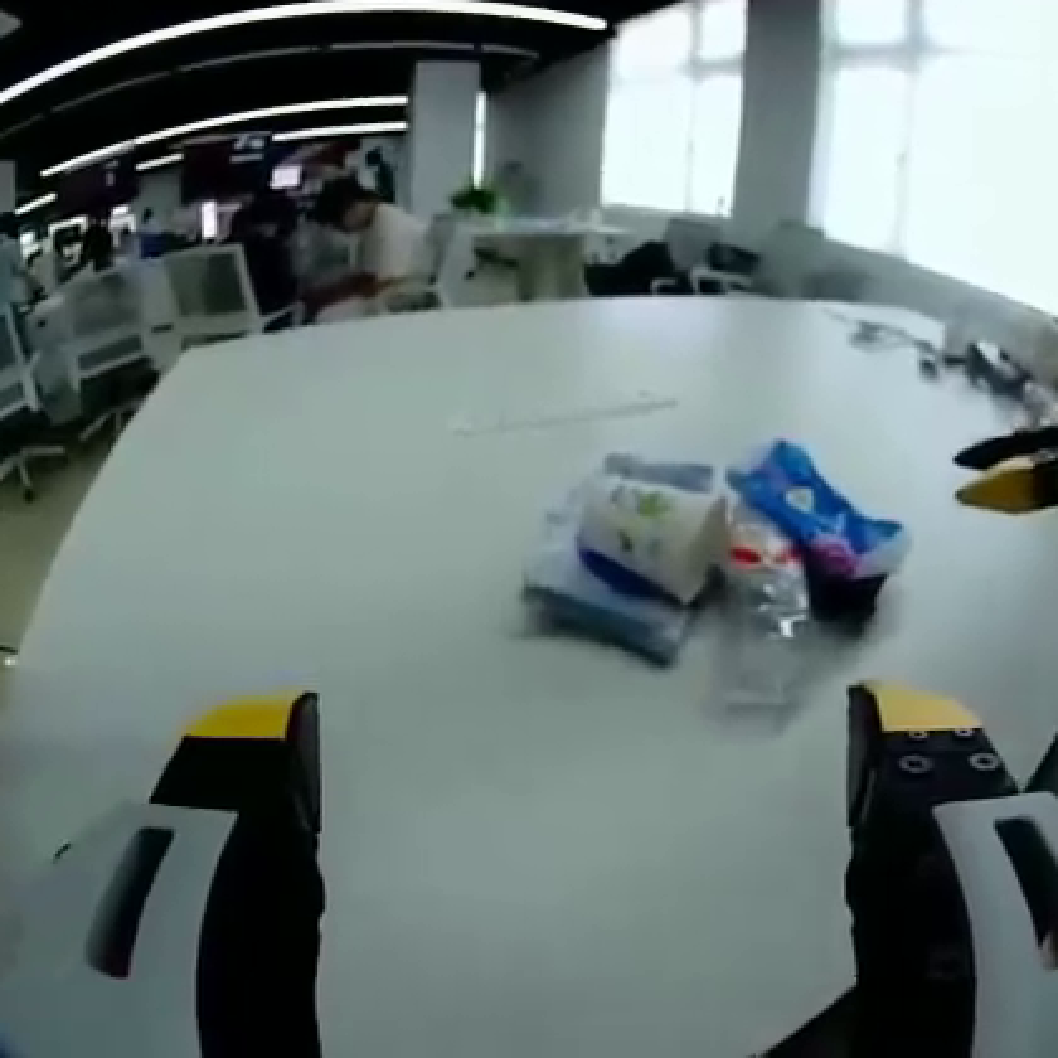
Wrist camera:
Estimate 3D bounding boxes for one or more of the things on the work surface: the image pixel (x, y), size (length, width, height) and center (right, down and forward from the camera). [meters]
1. clear plastic bottle: [767, 598], [0.106, 0.047, 0.056], [0.143, 0.051, 0.315] m

